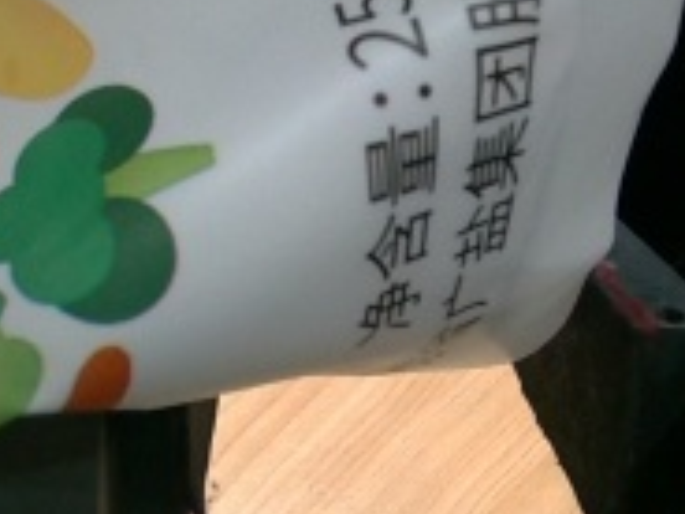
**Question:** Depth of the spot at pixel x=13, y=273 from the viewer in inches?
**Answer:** 2.3 in

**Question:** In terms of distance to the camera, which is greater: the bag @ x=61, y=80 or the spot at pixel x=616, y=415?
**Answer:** the spot at pixel x=616, y=415

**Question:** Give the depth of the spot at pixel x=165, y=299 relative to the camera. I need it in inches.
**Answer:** 2.4 in

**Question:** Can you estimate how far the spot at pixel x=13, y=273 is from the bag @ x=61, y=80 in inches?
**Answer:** 0.6 in

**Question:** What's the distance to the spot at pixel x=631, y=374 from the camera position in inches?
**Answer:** 2.9 in

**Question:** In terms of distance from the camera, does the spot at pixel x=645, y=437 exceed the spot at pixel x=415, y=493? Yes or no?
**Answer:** no

